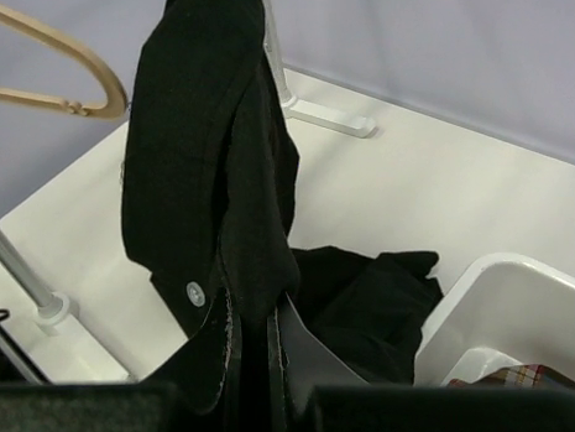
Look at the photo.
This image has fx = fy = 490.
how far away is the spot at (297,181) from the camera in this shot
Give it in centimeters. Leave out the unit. 79.4
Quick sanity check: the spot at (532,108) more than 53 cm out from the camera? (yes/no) Yes
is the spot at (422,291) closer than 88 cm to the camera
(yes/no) Yes
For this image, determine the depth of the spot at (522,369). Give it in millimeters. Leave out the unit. 460
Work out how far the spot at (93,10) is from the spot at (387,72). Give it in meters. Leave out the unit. 0.537
